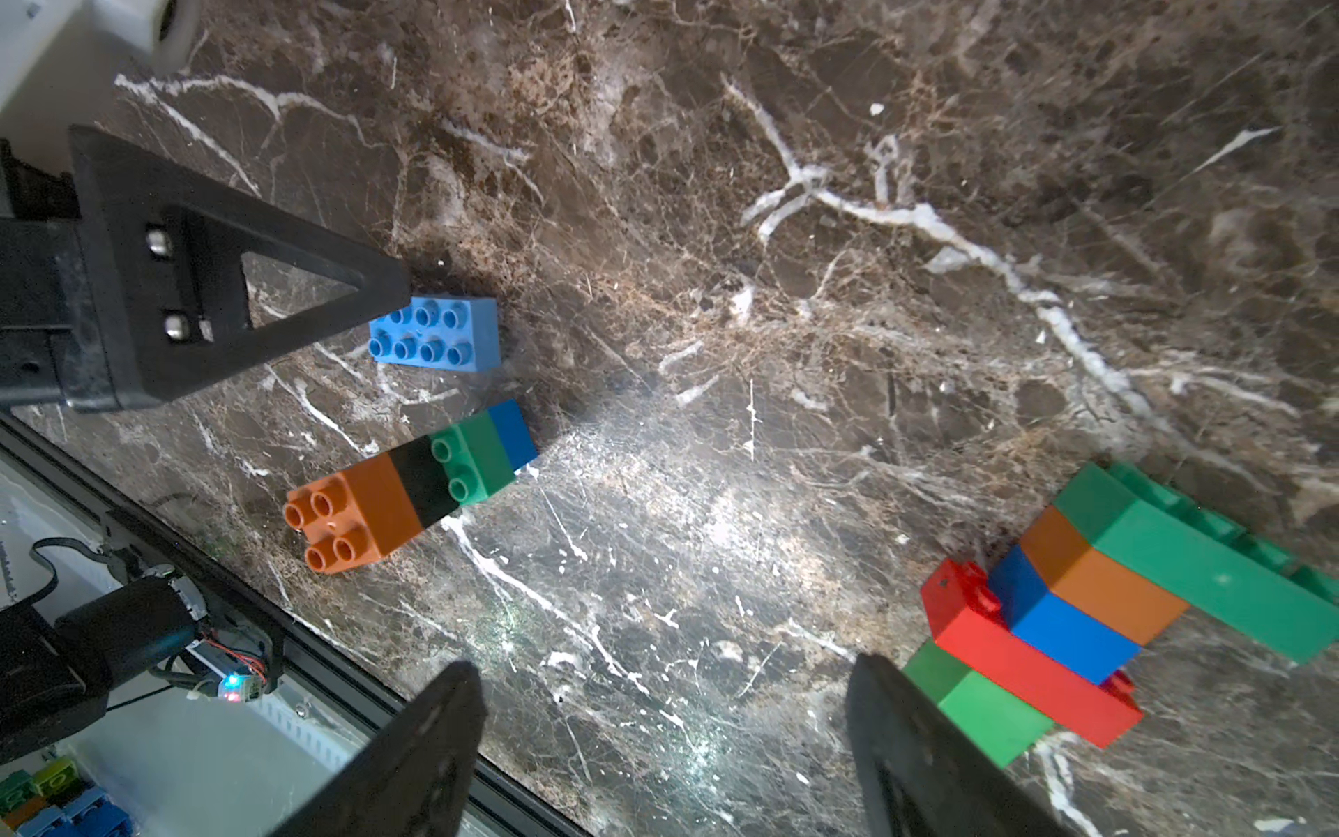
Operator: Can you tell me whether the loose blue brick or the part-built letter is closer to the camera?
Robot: The part-built letter
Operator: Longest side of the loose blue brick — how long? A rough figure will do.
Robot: Roughly 6cm
